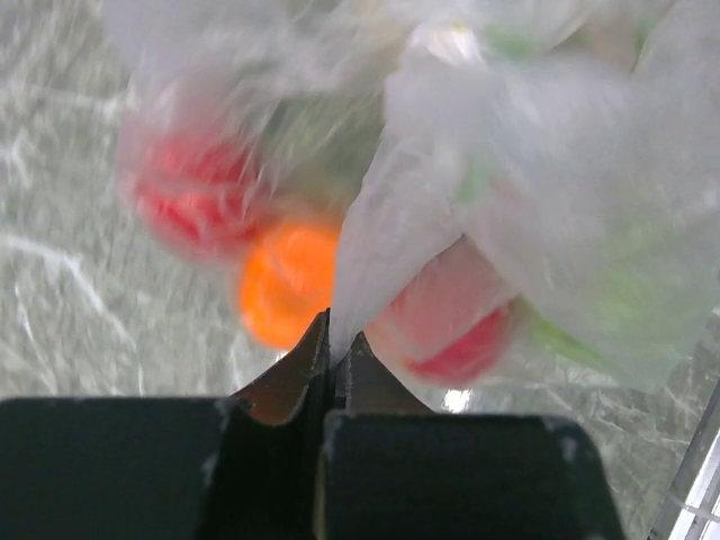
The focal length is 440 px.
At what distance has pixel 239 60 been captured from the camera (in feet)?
0.922

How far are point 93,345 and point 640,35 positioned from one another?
41.2cm

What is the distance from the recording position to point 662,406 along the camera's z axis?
0.291m

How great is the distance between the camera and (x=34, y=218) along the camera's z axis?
0.310 m

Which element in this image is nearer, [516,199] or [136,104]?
[516,199]

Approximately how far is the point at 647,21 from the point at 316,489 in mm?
327

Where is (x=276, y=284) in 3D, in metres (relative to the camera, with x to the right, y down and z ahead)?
(-0.038, 0.005, 0.203)

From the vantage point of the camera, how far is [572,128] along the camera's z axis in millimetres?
234

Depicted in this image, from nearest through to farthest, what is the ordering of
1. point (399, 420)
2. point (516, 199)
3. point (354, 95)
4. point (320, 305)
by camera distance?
point (399, 420) → point (320, 305) → point (516, 199) → point (354, 95)

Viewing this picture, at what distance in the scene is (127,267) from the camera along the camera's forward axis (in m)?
0.308

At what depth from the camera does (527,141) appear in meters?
0.232

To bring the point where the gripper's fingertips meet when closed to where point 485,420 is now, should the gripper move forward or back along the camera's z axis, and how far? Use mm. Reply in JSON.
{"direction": "back", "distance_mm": 116}

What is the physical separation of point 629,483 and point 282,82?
1.155 feet

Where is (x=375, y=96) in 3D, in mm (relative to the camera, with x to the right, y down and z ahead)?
(11, -114, 283)

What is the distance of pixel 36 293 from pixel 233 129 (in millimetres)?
186

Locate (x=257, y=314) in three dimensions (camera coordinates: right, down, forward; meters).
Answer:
(-0.047, 0.019, 0.204)

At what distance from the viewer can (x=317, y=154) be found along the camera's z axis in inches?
11.41

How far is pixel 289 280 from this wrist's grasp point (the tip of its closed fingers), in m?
0.061

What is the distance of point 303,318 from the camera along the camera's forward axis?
7.92 inches

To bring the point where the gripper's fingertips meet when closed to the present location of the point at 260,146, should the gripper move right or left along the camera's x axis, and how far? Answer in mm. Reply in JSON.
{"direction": "left", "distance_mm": 58}

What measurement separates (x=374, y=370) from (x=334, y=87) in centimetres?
23.4

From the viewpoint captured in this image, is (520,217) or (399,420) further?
(520,217)

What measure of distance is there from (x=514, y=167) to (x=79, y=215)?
291mm

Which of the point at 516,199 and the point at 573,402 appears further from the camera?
the point at 573,402

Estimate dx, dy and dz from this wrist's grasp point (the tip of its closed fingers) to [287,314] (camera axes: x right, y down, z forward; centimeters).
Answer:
(-2.7, 0.1, 5.2)

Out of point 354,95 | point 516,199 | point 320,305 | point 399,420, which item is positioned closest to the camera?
point 399,420

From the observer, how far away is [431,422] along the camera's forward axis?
3.3 cm
